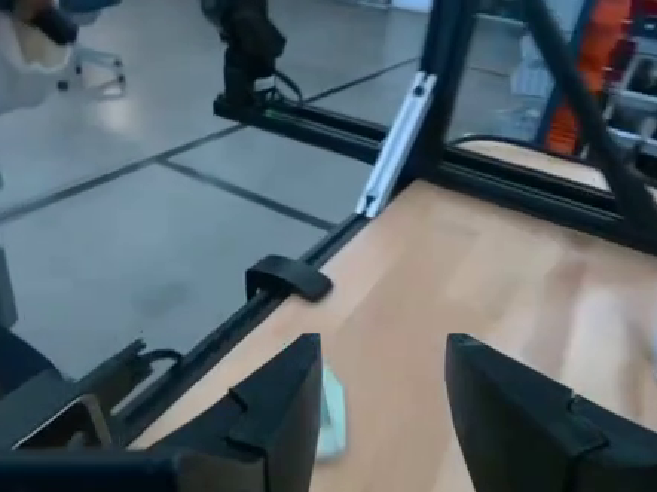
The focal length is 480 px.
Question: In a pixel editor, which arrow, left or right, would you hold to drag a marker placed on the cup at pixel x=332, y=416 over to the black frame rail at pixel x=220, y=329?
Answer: left

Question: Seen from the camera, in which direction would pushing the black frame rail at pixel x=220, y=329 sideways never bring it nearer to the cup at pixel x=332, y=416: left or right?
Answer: left

